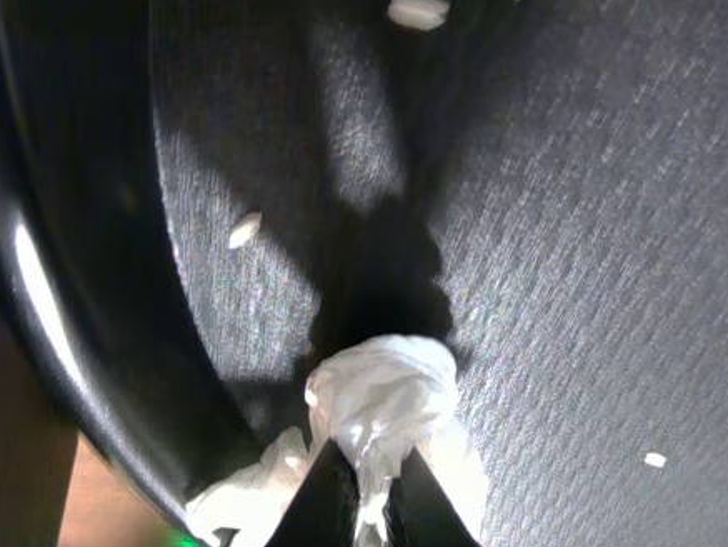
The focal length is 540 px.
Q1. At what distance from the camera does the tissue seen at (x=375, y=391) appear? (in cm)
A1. about 8.9 cm

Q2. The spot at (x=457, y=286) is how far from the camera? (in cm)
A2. about 9.4 cm

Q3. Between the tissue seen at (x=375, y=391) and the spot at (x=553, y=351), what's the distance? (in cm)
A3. about 4.0 cm

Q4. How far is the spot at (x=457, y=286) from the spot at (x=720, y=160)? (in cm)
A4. about 4.4 cm

